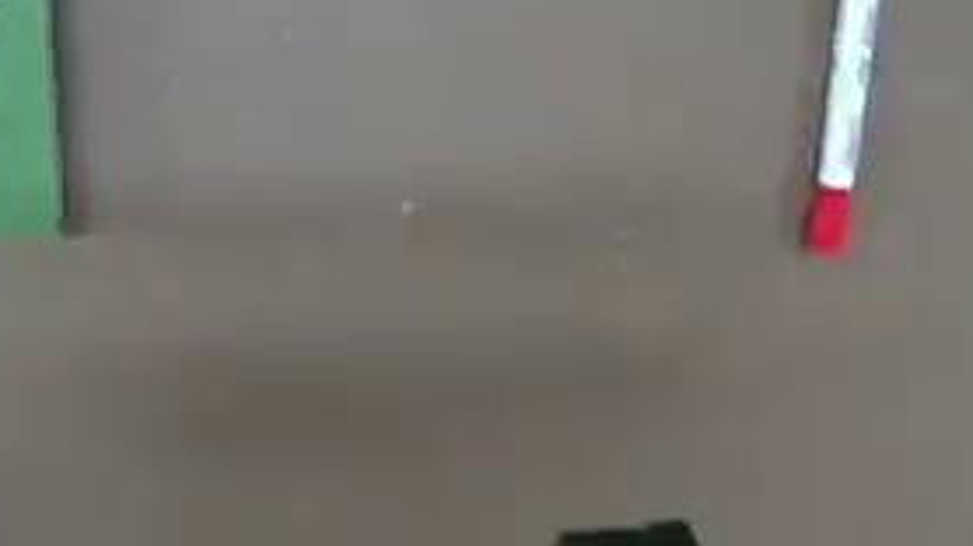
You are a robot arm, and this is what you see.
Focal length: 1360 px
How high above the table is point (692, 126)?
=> Around 0.0 inches
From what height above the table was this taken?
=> Around 22.8 inches
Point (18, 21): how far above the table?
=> Around 1.0 inches
